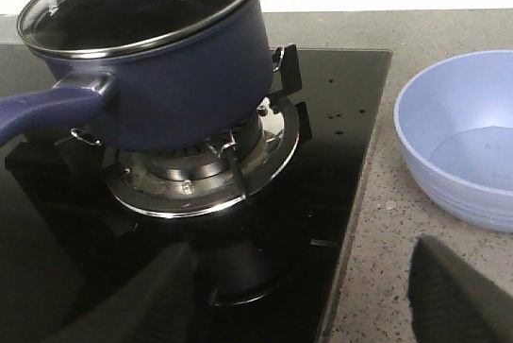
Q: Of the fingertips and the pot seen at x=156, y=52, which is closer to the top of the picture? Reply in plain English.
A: The pot seen at x=156, y=52 is nearer the top of the picture than the fingertips.
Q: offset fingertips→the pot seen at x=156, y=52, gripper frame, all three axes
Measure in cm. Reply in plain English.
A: Along the gripper's own axes, the pot seen at x=156, y=52 is offset from the fingertips by 8.8 cm left, 2.6 cm up and 18.5 cm forward.
